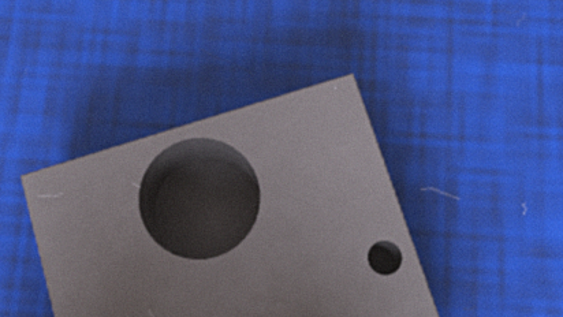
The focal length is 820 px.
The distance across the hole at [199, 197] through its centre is 43 millimetres.
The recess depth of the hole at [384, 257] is 22 millimetres.
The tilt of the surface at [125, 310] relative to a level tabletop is 0°.
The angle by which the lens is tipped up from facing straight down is 10°.
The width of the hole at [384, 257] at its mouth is 12 millimetres.
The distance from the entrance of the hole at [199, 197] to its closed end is 39 millimetres.
